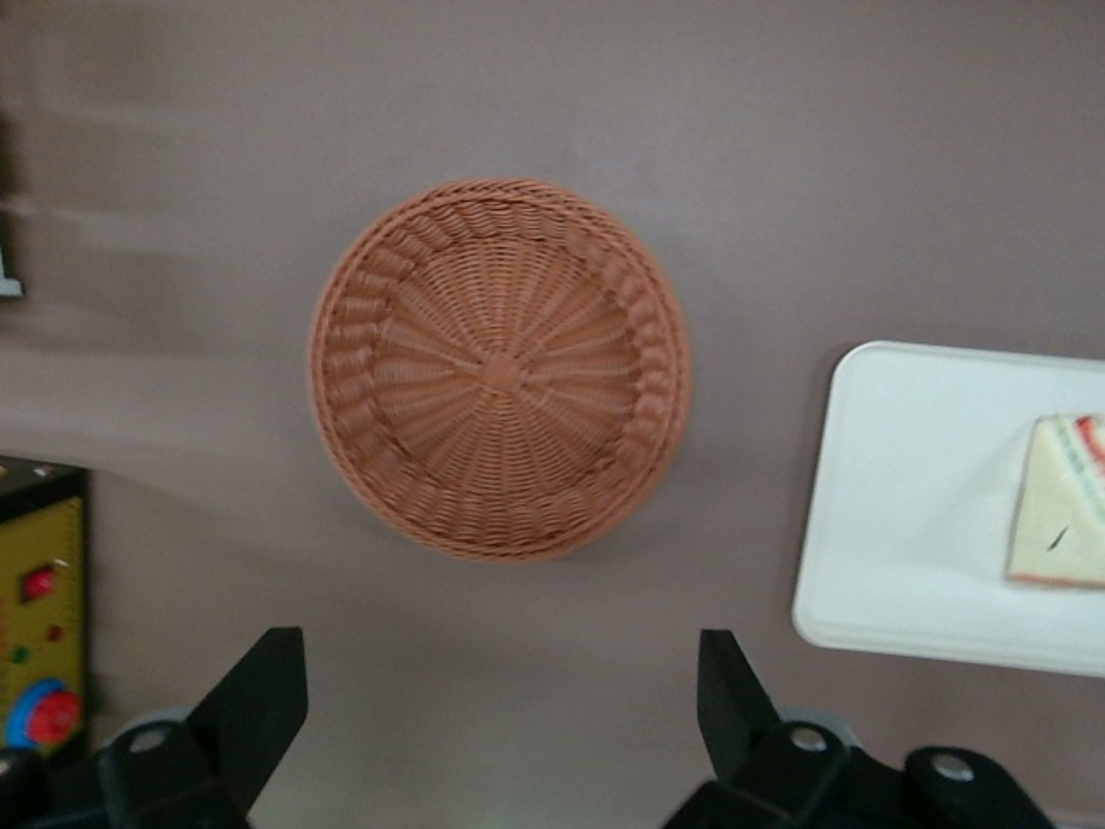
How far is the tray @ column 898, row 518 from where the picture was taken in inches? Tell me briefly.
Somewhere near 22.3in.

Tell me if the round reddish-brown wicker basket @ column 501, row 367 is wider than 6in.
Yep.

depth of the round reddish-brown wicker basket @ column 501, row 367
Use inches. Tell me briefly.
Maybe 21.6in.

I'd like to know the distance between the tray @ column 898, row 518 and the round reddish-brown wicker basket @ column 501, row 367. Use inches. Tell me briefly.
The distance is about 14.1in.

